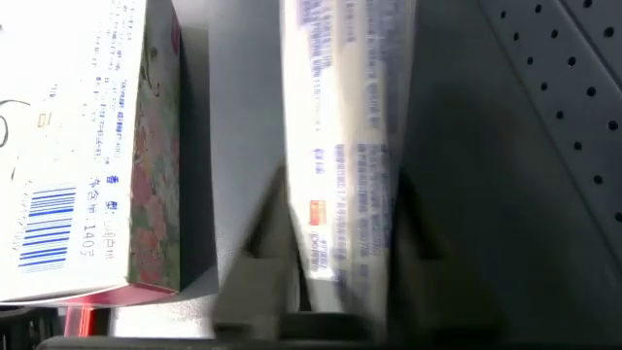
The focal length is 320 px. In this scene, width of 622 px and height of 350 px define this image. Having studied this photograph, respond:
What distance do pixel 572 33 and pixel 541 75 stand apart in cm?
2.9

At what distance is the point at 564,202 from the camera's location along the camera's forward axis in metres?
0.208

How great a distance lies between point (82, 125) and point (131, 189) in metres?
0.035

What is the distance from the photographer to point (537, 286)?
0.190 m

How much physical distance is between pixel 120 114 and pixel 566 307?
0.256 m

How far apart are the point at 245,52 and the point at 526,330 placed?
259 millimetres

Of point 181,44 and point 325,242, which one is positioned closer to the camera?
point 325,242

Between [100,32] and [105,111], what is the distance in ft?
0.157

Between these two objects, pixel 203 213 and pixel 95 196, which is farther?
pixel 203 213

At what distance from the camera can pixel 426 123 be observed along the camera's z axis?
0.233 m

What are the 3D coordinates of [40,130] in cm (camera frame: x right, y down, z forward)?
(-10.9, -1.8, 12.6)

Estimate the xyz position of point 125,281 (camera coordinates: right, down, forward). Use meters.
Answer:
(-0.064, 0.037, 0.109)

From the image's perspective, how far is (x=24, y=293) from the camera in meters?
0.102

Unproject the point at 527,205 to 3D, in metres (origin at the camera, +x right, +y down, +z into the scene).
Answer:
(0.143, 0.020, 0.211)

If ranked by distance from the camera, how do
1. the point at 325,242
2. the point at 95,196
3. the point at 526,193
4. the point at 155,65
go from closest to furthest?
the point at 325,242 → the point at 95,196 → the point at 155,65 → the point at 526,193

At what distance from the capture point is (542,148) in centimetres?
22.0

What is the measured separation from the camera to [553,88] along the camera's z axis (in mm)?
208

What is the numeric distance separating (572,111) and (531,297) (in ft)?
0.383

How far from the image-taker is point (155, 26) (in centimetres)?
17.9

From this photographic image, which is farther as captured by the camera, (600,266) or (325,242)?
(600,266)

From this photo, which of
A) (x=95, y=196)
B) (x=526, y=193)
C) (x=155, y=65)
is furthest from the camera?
(x=526, y=193)

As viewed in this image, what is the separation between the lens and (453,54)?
0.263m

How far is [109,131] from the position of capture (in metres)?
0.129
